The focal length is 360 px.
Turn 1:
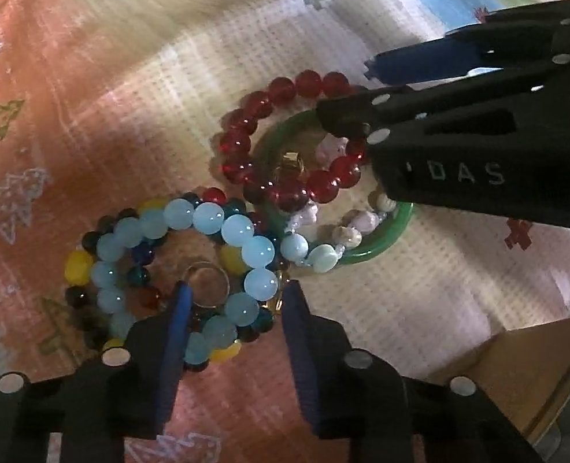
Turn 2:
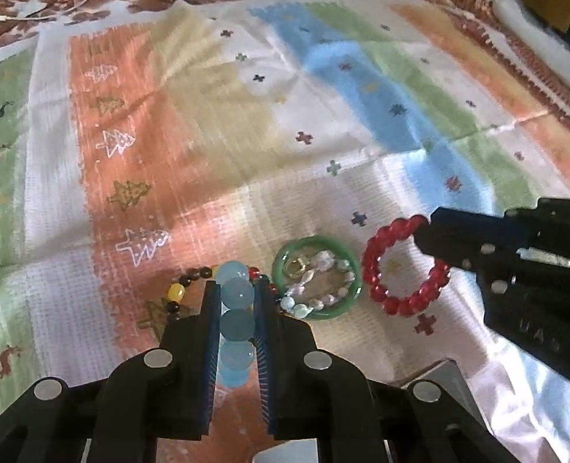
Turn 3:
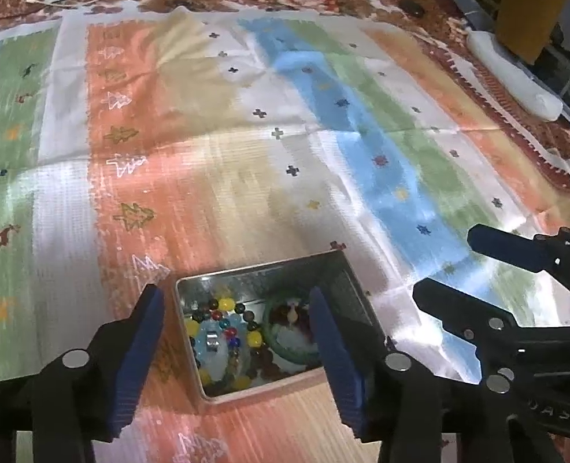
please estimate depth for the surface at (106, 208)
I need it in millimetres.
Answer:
326mm
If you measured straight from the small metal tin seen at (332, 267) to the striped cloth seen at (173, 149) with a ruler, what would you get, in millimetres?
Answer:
219mm
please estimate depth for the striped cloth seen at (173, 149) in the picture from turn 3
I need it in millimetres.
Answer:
378mm
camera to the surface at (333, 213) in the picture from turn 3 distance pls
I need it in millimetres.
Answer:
395mm
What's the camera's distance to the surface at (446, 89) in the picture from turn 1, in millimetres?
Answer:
85mm
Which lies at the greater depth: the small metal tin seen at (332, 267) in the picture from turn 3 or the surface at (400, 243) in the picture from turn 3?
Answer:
The surface at (400, 243) in the picture from turn 3
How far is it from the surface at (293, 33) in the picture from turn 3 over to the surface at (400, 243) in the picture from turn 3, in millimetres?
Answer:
511mm
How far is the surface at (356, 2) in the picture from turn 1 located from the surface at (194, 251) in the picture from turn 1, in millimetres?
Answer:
171mm
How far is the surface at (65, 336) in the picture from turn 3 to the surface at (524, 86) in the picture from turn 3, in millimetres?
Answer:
1186mm
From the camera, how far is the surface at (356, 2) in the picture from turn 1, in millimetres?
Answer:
179mm
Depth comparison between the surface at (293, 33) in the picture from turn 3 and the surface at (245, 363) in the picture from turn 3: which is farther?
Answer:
The surface at (293, 33) in the picture from turn 3
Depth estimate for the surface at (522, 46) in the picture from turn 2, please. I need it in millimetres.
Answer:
729mm
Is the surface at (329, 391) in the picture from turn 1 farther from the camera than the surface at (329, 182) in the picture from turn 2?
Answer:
Nope
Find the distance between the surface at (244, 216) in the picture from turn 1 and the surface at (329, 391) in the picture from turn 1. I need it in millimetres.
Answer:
73mm
